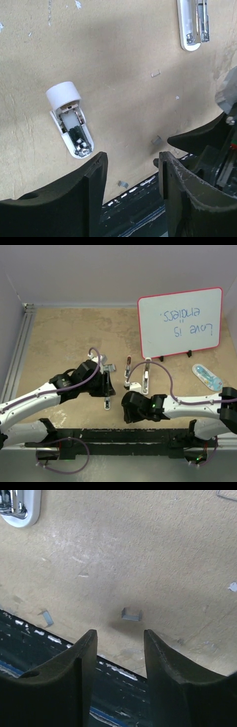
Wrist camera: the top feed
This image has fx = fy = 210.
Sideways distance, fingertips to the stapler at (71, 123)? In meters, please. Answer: 0.066 m left, more or less.
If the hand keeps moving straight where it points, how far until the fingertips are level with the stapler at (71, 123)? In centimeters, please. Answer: Still 5.7 cm.
